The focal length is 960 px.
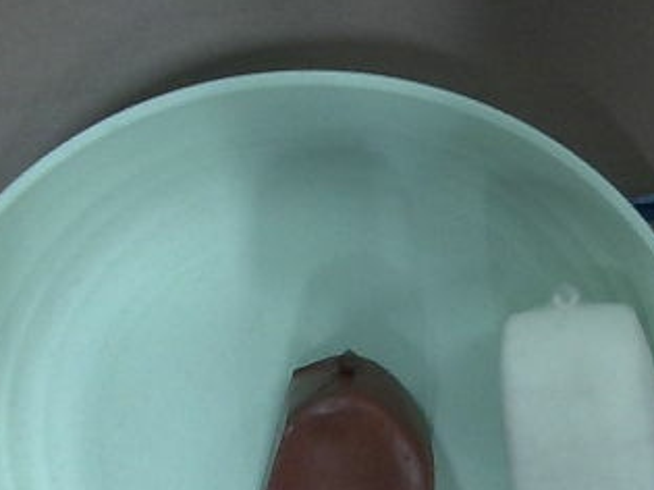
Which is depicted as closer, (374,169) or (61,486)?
(374,169)

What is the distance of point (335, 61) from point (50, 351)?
0.099 metres

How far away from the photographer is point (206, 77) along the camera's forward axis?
0.233 m

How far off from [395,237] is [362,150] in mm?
25

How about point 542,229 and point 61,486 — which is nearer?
point 542,229

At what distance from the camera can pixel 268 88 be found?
8.28 inches

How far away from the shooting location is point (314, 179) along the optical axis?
23.3 cm

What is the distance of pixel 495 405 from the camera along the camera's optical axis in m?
0.249

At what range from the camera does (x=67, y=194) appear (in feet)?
0.727

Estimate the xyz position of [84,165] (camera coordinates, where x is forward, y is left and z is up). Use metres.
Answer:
(0.217, 0.052, 0.017)

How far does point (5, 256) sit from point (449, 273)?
0.104 metres

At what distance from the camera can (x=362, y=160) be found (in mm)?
230

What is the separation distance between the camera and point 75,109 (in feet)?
0.773

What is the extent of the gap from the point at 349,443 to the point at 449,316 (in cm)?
4.7

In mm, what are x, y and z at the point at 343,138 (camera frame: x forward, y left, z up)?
(226, -4, 25)

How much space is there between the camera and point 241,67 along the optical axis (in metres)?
0.233

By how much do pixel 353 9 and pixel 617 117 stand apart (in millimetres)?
70

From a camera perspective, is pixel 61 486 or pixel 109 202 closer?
pixel 109 202

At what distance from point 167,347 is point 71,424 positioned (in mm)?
32

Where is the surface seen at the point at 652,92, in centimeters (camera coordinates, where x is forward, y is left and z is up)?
(23.3, -8.0, 3.8)

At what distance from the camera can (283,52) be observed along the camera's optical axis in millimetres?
232
